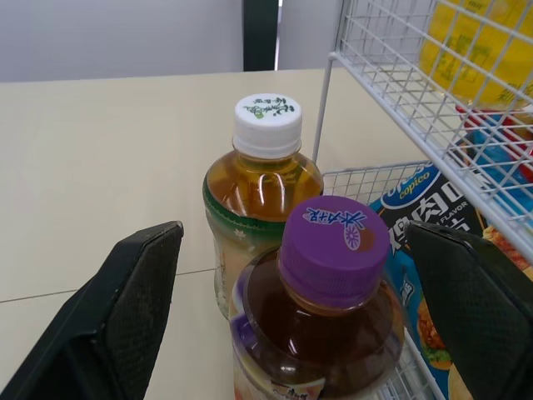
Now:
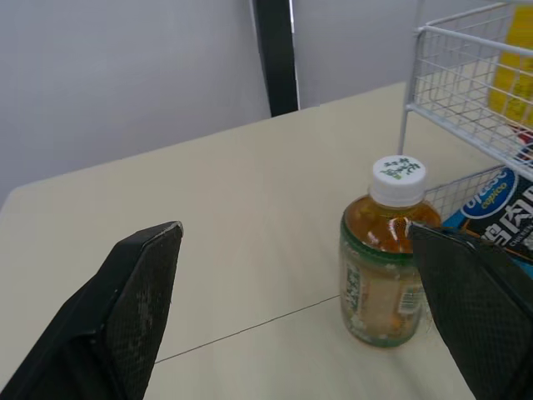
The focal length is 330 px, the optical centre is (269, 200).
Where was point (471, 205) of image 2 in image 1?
[391, 193]
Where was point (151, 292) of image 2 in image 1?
on the gripper
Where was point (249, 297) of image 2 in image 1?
hidden
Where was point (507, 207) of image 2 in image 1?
[422, 200]
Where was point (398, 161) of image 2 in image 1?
[273, 100]
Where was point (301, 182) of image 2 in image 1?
hidden
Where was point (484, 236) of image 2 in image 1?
[392, 229]
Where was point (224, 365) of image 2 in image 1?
hidden
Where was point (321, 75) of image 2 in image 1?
[306, 41]
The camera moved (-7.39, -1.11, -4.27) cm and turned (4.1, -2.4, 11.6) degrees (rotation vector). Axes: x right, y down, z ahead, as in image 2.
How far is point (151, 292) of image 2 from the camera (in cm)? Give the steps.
In image 1: it moves with the camera, so can't triangulate
Depth ≈ 7.5 cm
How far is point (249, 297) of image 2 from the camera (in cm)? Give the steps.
In image 1: hidden, so can't triangulate
Depth ≈ 31.5 cm
